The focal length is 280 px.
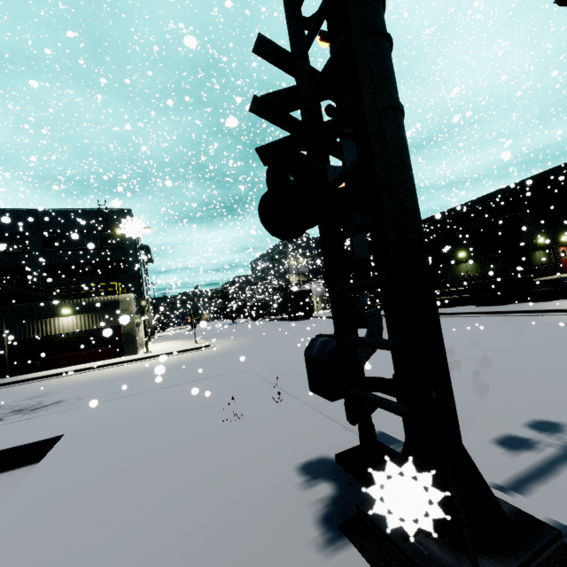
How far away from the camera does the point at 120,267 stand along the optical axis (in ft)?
98.7

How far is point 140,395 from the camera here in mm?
9109

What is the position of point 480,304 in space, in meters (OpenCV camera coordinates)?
(14.44, 1.52, 20.77)

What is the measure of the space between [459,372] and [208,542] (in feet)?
24.1

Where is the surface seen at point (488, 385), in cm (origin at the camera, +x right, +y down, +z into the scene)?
(467, 233, 645)

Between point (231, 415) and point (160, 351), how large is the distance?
1816 centimetres

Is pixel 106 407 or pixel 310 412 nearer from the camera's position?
pixel 310 412

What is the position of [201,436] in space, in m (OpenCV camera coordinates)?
(-1.54, 2.87, 5.32)

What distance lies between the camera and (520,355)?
8.41m

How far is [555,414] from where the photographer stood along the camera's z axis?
15.7 feet

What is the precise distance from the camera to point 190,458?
4539 mm

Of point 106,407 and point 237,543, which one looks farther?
point 106,407

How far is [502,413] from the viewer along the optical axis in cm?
508

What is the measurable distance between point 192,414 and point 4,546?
11.8ft

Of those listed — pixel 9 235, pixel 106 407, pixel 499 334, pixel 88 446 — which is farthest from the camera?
pixel 9 235

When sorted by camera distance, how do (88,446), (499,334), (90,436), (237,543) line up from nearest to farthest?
(237,543) → (88,446) → (90,436) → (499,334)

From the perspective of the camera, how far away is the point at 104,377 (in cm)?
1517

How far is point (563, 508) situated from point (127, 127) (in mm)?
11598

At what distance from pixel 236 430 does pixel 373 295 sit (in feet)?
96.8

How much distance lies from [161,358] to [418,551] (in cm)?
331

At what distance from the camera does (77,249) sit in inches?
1135

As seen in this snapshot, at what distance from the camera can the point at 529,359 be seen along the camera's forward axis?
7.93 m

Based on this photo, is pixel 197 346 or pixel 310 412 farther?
pixel 197 346
